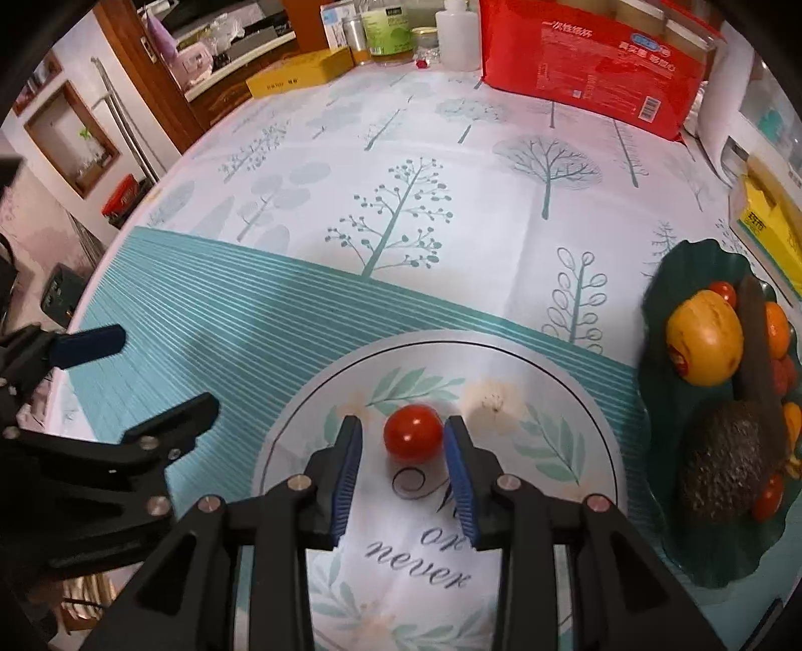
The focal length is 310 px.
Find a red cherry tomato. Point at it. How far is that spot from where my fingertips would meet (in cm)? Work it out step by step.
Where the fingertips would meet: at (405, 428), depth ≈ 12.9 cm
Red cherry tomato: at (413, 430), depth ≈ 12.6 cm
Forward = object depth − fingertip depth = 12.6 − 12.9 = -0.3 cm
Right of the fingertips ≈ 0.4 cm
Down from the fingertips ≈ 0.0 cm
Total distance = √(forward² + right² + down²) = √((-0.3)² + 0.4² + 0.0²) = 0.5 cm
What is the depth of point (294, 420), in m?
0.156
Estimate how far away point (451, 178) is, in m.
0.207
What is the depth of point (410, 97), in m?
0.277
